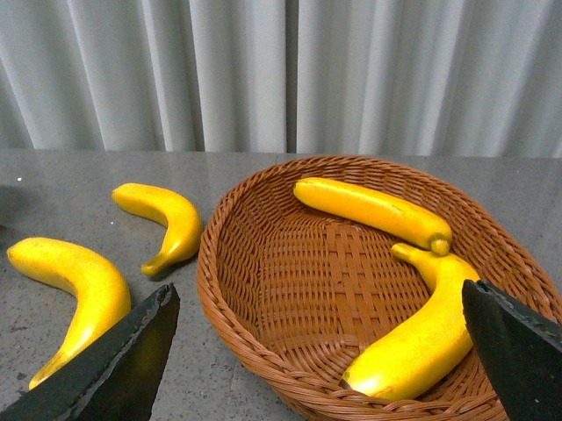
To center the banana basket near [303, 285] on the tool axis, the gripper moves 1.2 cm right and 14.9 cm down.
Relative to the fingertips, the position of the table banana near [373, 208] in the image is higher.
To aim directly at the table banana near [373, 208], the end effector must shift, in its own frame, down.
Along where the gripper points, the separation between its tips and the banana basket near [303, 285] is 17.1 cm.
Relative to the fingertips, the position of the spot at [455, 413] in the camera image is lower.
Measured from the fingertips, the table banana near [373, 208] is 29.9 cm away.
